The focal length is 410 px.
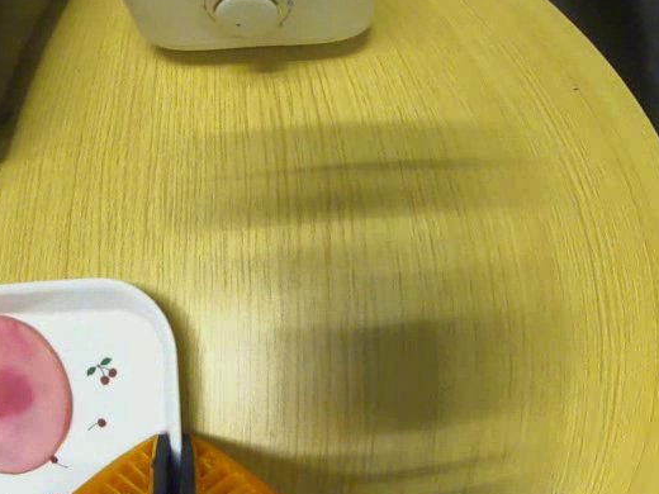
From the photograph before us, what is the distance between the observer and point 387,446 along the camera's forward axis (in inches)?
5.24

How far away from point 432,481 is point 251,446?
0.244ft

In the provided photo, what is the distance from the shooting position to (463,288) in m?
0.15

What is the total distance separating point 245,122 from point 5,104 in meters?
0.16

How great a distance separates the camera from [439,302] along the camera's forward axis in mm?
152

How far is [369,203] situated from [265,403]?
95 mm

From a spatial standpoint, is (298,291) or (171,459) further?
(298,291)

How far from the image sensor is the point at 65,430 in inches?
4.72

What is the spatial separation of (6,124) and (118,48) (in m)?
0.09

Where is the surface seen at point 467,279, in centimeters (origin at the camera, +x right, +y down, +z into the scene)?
(5.6, 1.3, 15.6)

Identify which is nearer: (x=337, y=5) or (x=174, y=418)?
(x=174, y=418)

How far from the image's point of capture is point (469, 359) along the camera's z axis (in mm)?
146

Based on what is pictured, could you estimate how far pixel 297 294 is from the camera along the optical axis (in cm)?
14.8

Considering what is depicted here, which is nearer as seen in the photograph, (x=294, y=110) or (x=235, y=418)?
(x=235, y=418)

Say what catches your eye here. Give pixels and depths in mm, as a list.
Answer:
- white plate (124, 319): 140 mm
- round wooden table (377, 257): 155 mm

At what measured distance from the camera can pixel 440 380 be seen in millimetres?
142

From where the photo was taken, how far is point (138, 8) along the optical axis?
15.3cm

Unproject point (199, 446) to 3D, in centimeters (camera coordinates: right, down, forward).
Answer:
(-3.9, 7.8, 11.9)
